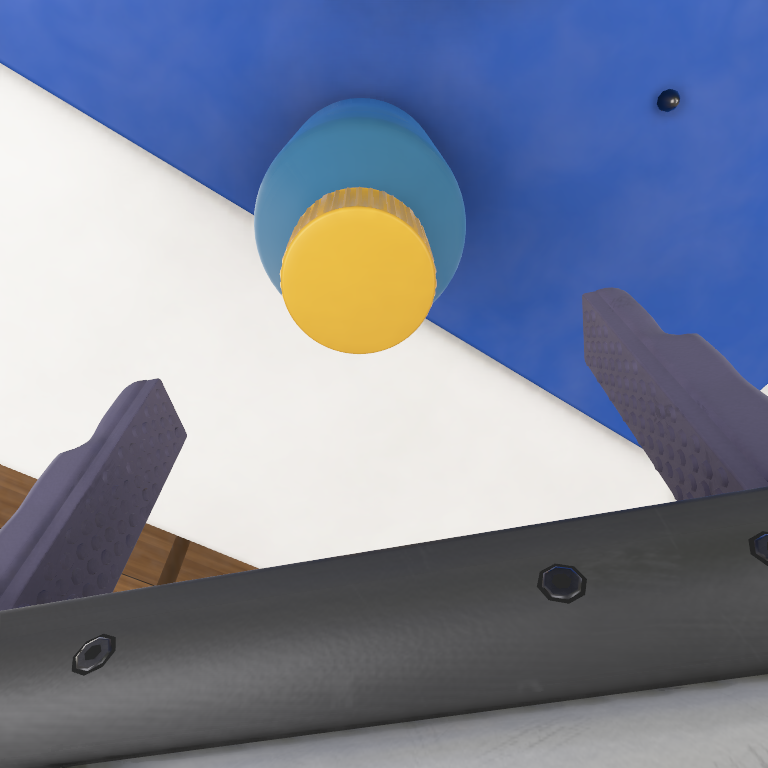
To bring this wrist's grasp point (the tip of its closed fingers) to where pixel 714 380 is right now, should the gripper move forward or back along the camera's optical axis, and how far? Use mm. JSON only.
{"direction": "back", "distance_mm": 52}

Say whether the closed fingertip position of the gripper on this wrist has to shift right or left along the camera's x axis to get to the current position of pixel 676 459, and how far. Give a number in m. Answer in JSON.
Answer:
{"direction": "right", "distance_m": 0.054}

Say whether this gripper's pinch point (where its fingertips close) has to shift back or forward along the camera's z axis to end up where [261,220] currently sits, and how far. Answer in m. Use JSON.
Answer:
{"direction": "forward", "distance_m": 0.050}

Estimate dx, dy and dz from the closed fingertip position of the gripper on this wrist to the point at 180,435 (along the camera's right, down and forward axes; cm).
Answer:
(-5.2, 1.8, 0.4)

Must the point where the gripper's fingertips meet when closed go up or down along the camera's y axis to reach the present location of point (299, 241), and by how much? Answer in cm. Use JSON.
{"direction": "up", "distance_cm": 3.6}

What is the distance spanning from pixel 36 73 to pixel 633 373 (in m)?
0.300

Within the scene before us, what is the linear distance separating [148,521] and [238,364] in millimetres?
158

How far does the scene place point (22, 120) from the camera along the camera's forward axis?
11.35 inches

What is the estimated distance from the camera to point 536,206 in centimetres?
30.5

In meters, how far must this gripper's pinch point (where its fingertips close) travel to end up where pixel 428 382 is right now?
0.221

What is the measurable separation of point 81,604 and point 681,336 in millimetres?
112

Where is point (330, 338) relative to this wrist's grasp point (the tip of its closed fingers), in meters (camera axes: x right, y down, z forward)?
(-0.013, -0.010, 0.023)

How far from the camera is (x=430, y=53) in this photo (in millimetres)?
268

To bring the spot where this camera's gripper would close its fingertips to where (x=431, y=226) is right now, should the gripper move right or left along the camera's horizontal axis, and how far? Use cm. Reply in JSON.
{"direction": "right", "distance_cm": 1.9}

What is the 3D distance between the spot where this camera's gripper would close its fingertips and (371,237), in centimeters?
3.8

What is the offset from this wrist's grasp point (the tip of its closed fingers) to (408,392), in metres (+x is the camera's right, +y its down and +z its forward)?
(0.019, 0.010, 0.223)

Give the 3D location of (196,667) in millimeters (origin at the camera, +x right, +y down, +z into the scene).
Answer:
(-19, 29, 58)

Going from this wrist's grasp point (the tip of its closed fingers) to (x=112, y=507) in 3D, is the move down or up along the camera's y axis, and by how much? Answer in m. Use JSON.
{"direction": "down", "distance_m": 0.030}

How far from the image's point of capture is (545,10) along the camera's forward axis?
0.856 ft

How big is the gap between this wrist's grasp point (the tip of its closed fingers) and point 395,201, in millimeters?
59
